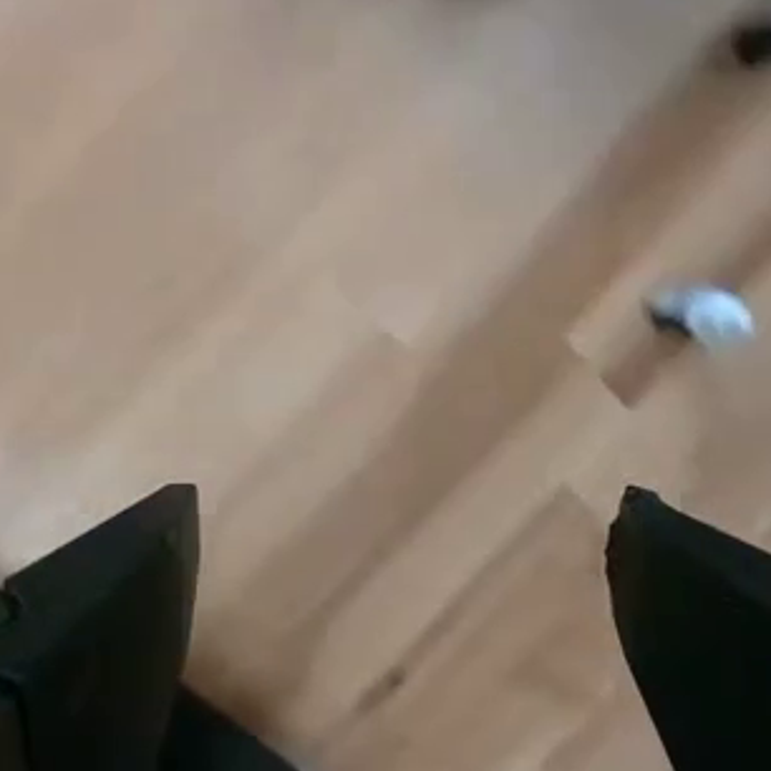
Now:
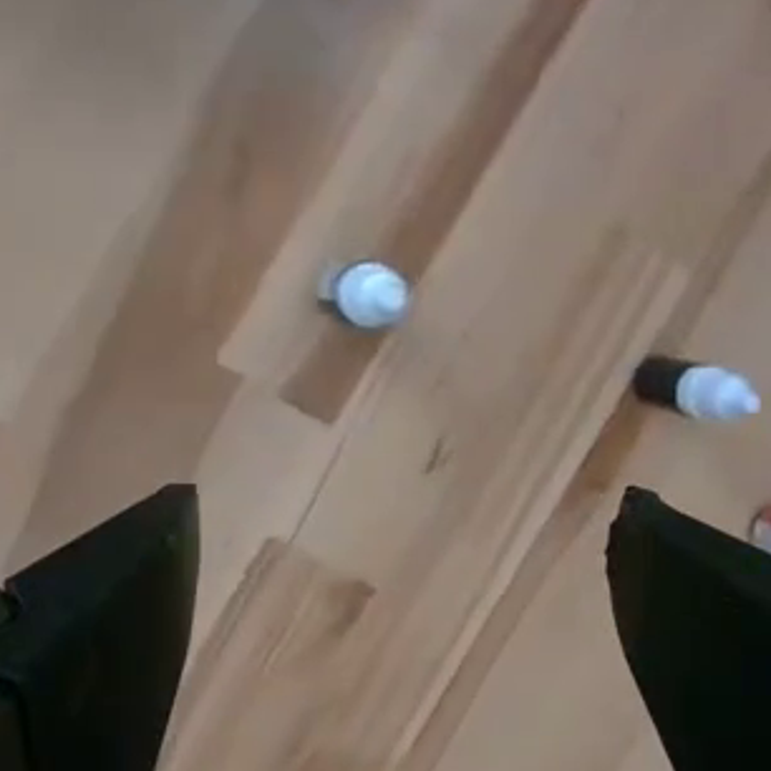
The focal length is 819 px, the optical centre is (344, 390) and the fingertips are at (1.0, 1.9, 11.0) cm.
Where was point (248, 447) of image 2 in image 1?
[566, 411]
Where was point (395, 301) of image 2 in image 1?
[739, 319]
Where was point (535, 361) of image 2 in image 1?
out of view
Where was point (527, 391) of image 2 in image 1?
out of view
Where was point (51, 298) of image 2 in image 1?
[466, 262]
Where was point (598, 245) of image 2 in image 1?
out of view
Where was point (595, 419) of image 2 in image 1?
out of view
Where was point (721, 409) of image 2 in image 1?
out of view
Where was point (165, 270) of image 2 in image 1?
[554, 259]
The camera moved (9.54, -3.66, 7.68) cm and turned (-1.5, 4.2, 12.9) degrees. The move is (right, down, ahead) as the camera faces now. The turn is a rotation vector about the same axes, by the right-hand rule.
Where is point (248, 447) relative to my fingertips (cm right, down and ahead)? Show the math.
In image 1: (566, 411)
Lens distortion: small
Corrected for the turn = (566, 411) rotated by (1.5, -4.2, -12.9) degrees = (500, 347)
Parallax in x = 500 - 248 = 252 px
Pixels from centre = 500 - 344 = 156 px
Depth = (focal length * move right - pixels from centre * move ahead) / parallax = (819 * 9.54 - 156 * 7.68) / 252 = (7813.26 - 1198.08) / 252 = 6615.18 / 252 = 26.3 cm
Right of the camera = (x - centre x) * depth / focal length = (248 - 344) * 26.3 / 819 = -3.1 cm
Down from the camera = (y - centre y) * depth / focal length = (447 - 390) * 26.3 / 819 = 1.8 cm
Offset = (right, down, depth) - fingertips = (-3.1, 1.8, 26.3) - (1.0, 1.9, 11.0) = (-4.1, -0.1, 15.3) cm
Would the fingertips close on that exact spot? no
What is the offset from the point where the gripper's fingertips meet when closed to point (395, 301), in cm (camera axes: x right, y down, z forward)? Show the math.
In image 1: (739, 319)
Lens distortion: small
Corrected for the turn = (739, 319) rotated by (1.5, -4.2, -12.9) degrees = (642, 222)
Parallax in x = 642 - 395 = 247 px
Pixels from centre = 642 - 344 = 298 px
Depth = (focal length * move right - pixels from centre * move ahead) / parallax = (819 * 9.54 - 298 * 7.68) / 247 = (7813.26 - 2288.64) / 247 = 5524.62 / 247 = 22.4 cm
Right of the camera = (x - centre x) * depth / focal length = (395 - 344) * 22.4 / 819 = 1.4 cm
Down from the camera = (y - centre y) * depth / focal length = (301 - 390) * 22.4 / 819 = -2.4 cm
Offset = (right, down, depth) - fingertips = (1.4, -2.4, 22.4) - (1.0, 1.9, 11.0) = (0.4, -4.3, 11.4) cm
Would the fingertips close on that exact spot? no
